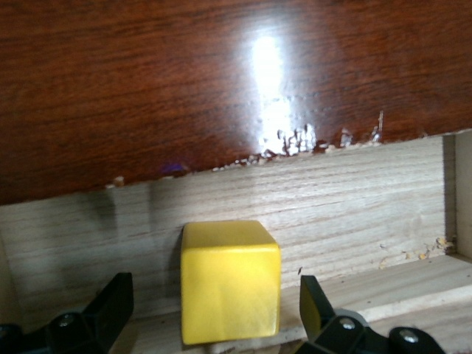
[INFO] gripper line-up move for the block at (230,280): Right 0.7 cm, up 1.2 cm
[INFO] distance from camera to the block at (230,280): 14.0 cm
